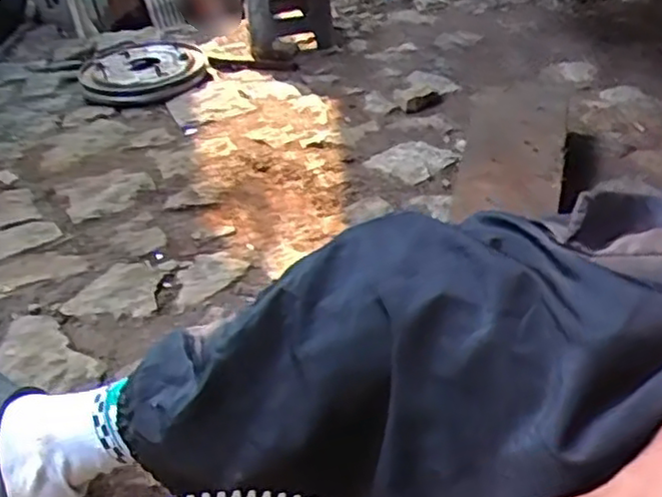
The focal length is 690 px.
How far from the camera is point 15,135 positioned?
137.6cm

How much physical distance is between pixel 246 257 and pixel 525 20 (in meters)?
1.20

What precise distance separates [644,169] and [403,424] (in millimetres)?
925

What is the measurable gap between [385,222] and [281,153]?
0.85 meters

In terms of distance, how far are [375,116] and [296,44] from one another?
0.41 metres

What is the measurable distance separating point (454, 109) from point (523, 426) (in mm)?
1112

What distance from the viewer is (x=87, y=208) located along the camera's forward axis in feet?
3.81

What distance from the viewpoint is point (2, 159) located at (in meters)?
1.29

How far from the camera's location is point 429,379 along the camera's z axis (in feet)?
1.43

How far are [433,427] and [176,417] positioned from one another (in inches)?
8.88

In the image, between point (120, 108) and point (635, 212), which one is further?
point (120, 108)

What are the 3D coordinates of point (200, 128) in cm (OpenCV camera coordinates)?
(-26.4, -24.2, 139.5)

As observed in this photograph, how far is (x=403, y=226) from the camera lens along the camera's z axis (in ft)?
1.58

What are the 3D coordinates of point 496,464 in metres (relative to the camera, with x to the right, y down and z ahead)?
(0.100, 0.130, 0.415)

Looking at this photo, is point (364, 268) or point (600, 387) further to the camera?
point (364, 268)

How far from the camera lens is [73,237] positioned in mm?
1106

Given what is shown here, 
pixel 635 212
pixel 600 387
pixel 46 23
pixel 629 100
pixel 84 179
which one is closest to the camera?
pixel 600 387

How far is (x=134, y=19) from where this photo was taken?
2.70 meters

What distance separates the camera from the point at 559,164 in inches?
42.57

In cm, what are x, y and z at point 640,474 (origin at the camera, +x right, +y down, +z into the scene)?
(12.9, 9.4, 28.7)

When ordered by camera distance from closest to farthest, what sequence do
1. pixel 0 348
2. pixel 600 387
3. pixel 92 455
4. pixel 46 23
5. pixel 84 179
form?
pixel 600 387
pixel 92 455
pixel 0 348
pixel 84 179
pixel 46 23

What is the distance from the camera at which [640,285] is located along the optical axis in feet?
1.26

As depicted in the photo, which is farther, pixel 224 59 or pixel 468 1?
pixel 468 1
